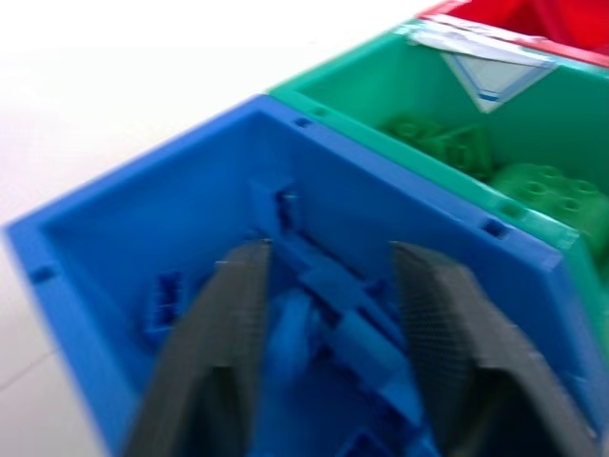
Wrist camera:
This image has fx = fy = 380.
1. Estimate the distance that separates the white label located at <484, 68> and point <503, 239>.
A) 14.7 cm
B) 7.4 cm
A
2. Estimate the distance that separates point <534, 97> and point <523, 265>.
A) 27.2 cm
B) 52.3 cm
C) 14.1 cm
C
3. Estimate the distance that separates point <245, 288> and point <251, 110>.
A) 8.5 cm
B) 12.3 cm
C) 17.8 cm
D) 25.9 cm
B
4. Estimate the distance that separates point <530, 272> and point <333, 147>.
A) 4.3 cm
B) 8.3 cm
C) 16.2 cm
B
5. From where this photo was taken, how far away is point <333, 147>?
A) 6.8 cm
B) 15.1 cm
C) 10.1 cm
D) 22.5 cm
B
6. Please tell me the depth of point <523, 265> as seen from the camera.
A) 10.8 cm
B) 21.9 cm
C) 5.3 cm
A
